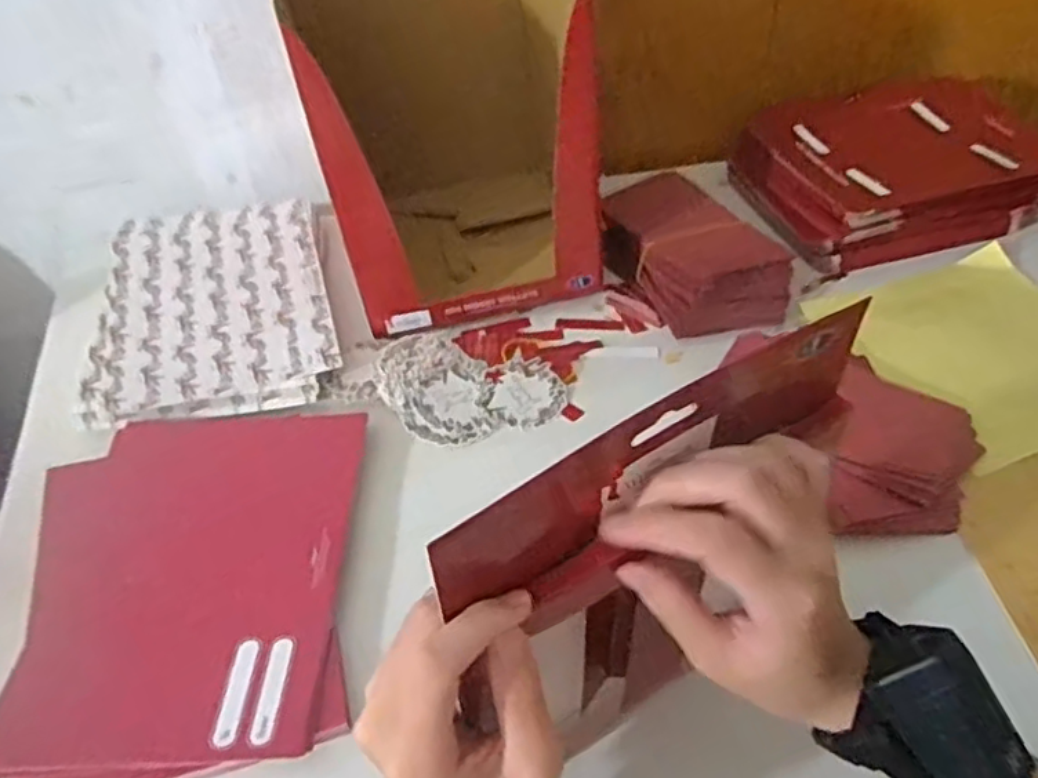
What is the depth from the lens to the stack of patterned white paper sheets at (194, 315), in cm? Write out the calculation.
Edge pixels: (86, 351), (342, 351)
Physical size across the view ≈ 21.9 cm
Size in the image = 342 - 86 = 256 px
Focal length ≈ 800 px
Depth = focal length * physical size / size in the image = 800 * 21.9 / 256 = 68.4 cm
